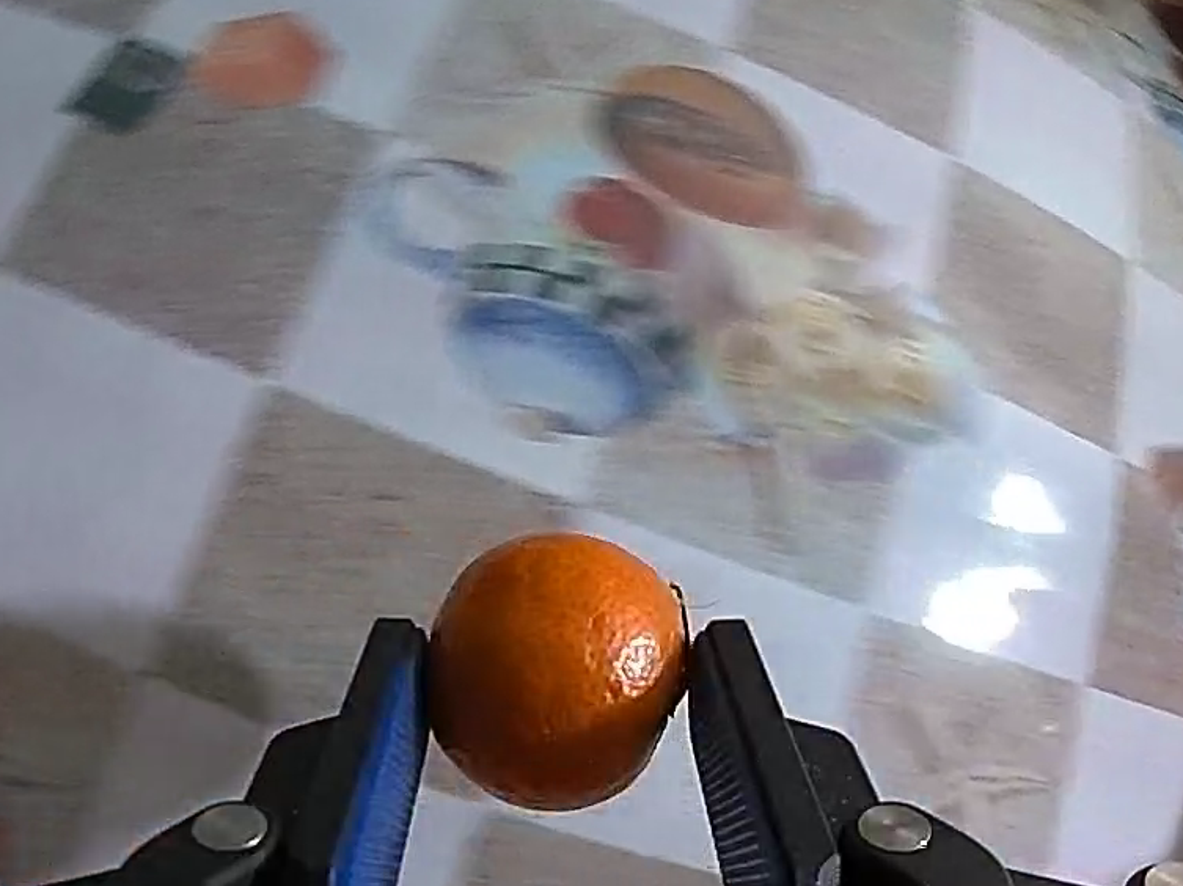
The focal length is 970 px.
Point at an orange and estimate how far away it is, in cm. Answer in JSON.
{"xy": [560, 673], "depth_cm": 10.9}
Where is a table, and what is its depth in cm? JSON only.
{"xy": [93, 371], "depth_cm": 17.9}
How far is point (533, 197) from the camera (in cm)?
21.1
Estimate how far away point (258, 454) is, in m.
0.182
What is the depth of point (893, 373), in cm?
21.7
